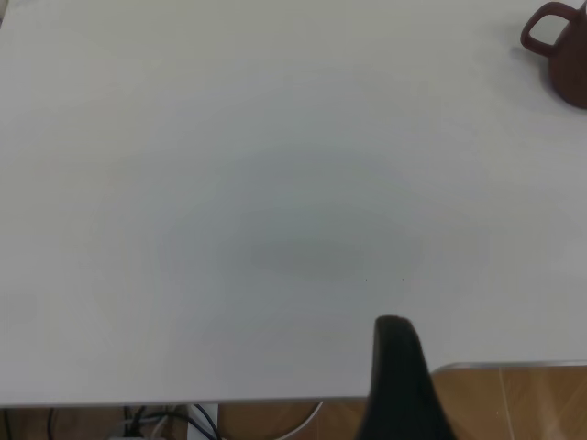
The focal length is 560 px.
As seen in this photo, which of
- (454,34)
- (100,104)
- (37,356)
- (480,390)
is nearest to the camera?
(37,356)

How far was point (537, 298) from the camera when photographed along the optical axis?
0.488 metres

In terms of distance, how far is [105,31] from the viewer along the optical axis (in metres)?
0.613

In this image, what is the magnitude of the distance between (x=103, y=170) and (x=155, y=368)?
19.9 cm

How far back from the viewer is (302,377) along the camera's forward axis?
1.505 ft

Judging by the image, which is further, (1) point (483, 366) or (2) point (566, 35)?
(2) point (566, 35)

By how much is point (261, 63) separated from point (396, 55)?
14.4cm

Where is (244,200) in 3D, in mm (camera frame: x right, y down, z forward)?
(-52, -25, 527)

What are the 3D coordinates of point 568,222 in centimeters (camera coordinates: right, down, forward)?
(24.5, -0.4, 51.8)

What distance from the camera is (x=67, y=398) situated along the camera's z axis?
0.452 metres

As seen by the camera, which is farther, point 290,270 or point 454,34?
point 454,34

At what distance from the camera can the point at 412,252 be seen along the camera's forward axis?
0.505 metres

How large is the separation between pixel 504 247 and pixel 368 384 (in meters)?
0.446

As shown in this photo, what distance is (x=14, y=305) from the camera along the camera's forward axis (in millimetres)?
483

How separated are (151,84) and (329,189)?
218 mm

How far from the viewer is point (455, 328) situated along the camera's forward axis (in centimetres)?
47.6

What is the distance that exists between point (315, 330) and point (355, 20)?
1.153 feet

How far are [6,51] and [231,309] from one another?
379mm

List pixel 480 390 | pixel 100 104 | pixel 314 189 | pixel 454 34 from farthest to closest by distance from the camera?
pixel 480 390
pixel 454 34
pixel 100 104
pixel 314 189

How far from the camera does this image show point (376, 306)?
48.4 centimetres

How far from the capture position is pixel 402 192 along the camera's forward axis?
20.90 inches

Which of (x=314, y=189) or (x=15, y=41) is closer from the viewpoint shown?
(x=314, y=189)

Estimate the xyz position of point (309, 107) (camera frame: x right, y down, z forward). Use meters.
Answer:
(0.010, -0.121, 0.572)
